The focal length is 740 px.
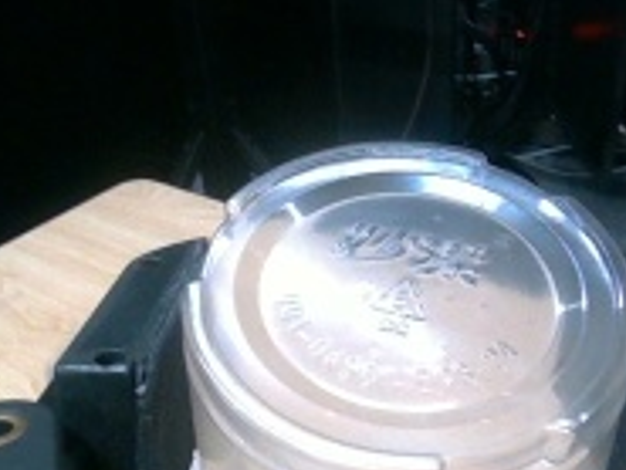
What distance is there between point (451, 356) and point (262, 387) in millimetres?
21

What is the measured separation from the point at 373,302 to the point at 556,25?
207.2 cm

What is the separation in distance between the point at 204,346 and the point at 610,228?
1.786 meters

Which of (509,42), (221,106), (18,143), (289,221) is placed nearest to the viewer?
(289,221)

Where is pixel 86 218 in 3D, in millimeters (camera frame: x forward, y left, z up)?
(662, 203, 15)

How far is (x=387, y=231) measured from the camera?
0.094 meters

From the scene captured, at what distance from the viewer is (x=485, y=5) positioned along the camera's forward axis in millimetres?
1861

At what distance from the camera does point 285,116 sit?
166.5 centimetres

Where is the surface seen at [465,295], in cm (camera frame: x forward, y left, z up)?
(8.6, -1.8, -0.7)

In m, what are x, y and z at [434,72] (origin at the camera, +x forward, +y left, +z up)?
(1.554, -0.255, 0.338)

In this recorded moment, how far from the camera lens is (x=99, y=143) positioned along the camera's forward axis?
1443 mm

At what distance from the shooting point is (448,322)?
8.4 centimetres

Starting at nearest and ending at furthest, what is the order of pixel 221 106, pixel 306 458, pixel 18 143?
pixel 306 458
pixel 18 143
pixel 221 106

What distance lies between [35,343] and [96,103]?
3.237 feet

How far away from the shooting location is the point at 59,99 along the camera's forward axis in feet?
4.422

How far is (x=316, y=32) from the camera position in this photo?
1.532 meters

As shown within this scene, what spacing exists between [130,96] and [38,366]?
1061mm

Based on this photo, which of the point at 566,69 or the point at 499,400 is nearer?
the point at 499,400

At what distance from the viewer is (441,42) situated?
60.09 inches

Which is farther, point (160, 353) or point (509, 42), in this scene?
point (509, 42)

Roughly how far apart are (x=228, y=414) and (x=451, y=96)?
63.56 inches

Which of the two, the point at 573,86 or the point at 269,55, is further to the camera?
the point at 573,86

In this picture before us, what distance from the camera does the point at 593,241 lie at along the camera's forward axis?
89 millimetres
